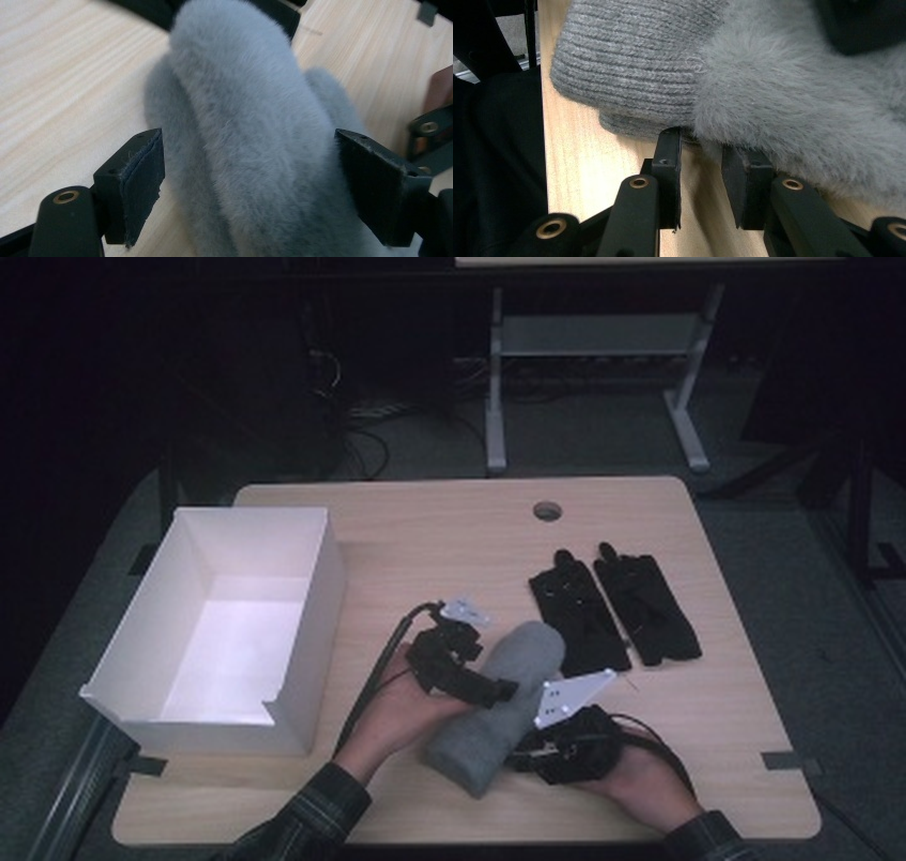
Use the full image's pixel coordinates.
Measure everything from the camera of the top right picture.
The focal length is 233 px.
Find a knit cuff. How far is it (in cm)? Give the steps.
Pixel: (628, 59)
Endpoints: (552, 68), (702, 68)
Span in pixels = 702 - 552 = 150 px
Physical span: about 7.1 cm
Depth = focal length * physical span / span in pixels = 233 * 7.1 / 150 = 11.0 cm
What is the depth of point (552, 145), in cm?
15.0
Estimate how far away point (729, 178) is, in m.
0.09
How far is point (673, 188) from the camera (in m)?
0.07
